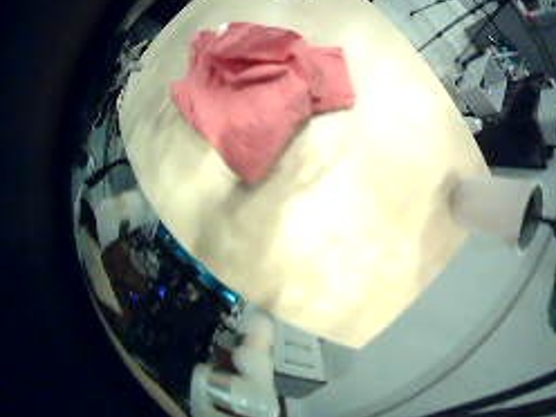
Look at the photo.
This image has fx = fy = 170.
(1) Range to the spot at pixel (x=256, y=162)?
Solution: It's roughly 301 mm from the lens.
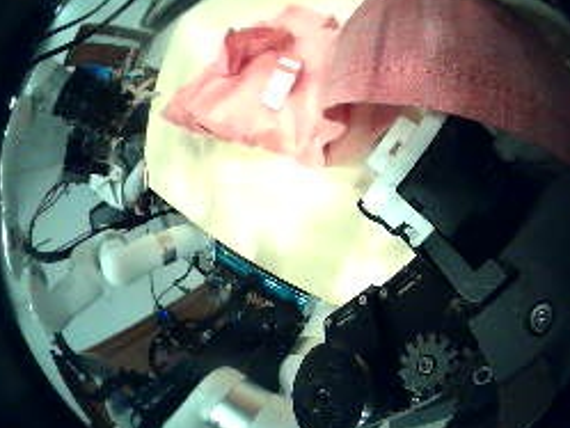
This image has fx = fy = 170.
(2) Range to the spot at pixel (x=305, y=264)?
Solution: It's roughly 321 mm from the lens.
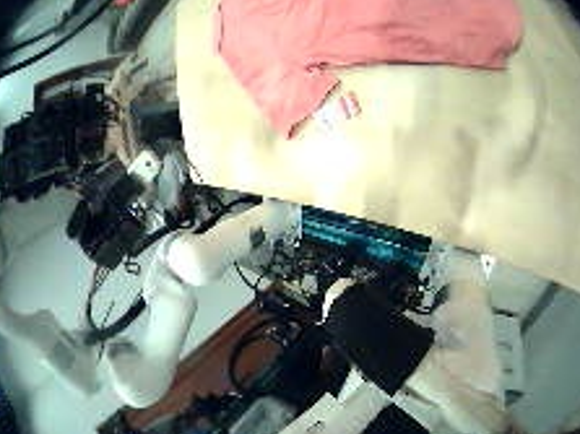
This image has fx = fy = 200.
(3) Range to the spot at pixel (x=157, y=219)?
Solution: It's roughly 1427 mm from the lens.
